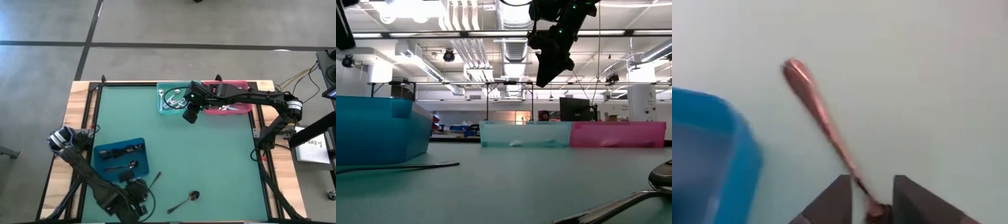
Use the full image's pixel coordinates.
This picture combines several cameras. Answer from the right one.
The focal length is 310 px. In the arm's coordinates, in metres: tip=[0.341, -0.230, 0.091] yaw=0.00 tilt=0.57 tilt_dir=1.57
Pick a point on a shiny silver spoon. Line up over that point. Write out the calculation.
Shiny silver spoon: at (825, 122)
Spot straight below the gripper: (860, 195)
Gap right in the picture ≈ -0.025 m
Gap up in the picture ≈ 0.050 m
Picture right, in the arm's axes = (cos(yaw), sin(yaw)) = (cos(0.00), sin(0.00)) = (1.000, 0.000)
Picture up, in the arm's axes = (-sin(yaw), cos(yaw)) = (0.000, 1.000)
Move = gap right × picture right + gap up × picture up = -0.025 × (1.000, 0.000) + 0.050 × (0.000, 1.000) = (-0.025, 0.050) m
Target = tip + move = (0.341, -0.230) + (-0.025, 0.050) = (0.316, -0.180) m
Length of the move = √((-0.025)² + 0.050²) = 0.056 m
Lined up already (within 0.02 m)? 0.056 ≥ 0.02, so no
